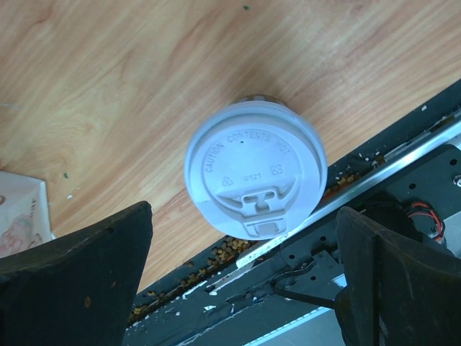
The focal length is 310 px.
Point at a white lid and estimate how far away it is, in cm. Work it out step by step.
Position in the image: (255, 161)
Opposite edges: (201, 211), (312, 127)
Apparent size = √((312 − 201)² + (211 − 127)²) = 139 px
Actual size ≈ 8.4 cm
Depth = focal length × actual size ÷ apparent size = 310 × 8.4 ÷ 139 = 18.7 cm
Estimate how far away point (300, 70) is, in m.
0.252
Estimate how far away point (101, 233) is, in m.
0.102
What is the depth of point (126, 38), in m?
0.246
